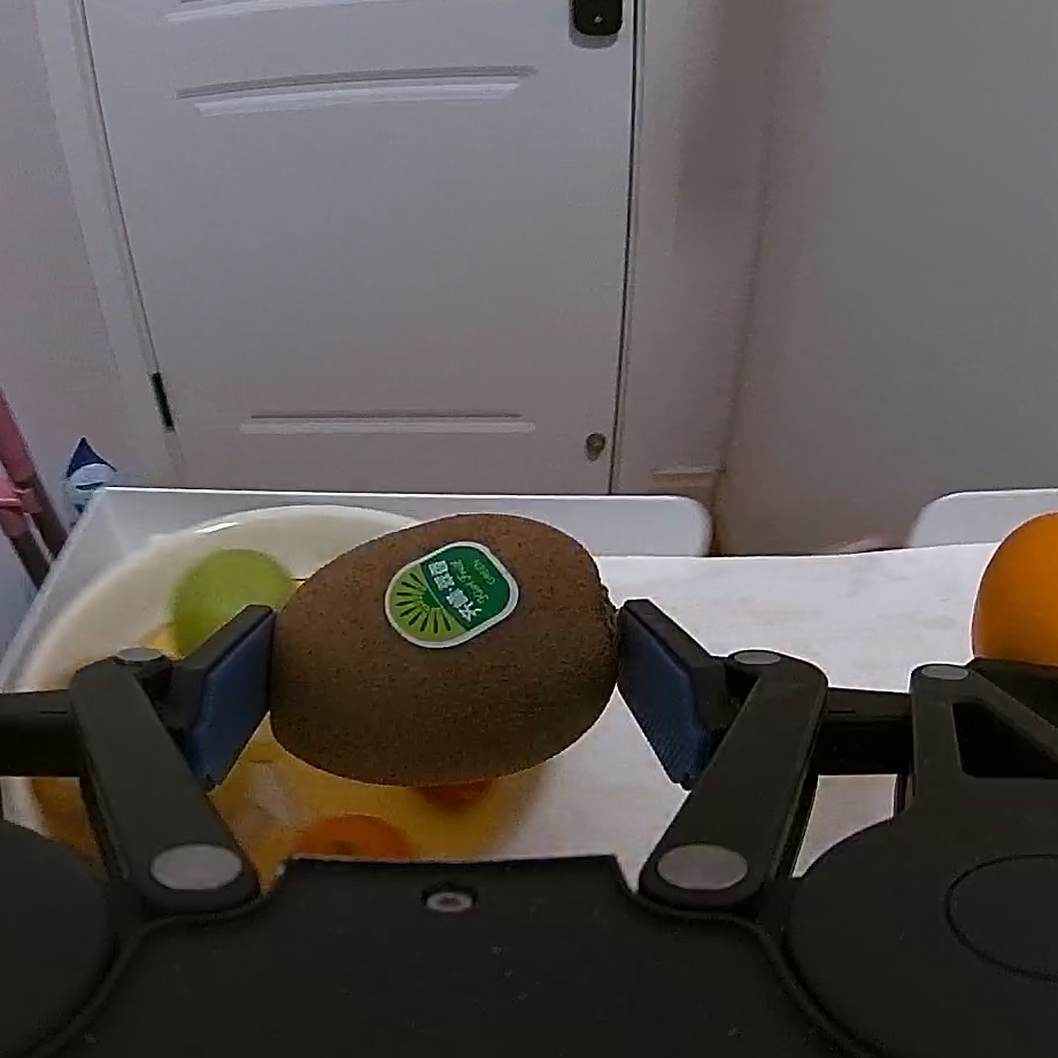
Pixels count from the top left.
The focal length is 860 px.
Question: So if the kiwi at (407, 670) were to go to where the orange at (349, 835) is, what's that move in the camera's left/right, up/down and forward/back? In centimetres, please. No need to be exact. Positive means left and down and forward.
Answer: 2, 9, 11

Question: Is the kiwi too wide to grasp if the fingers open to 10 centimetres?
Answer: No

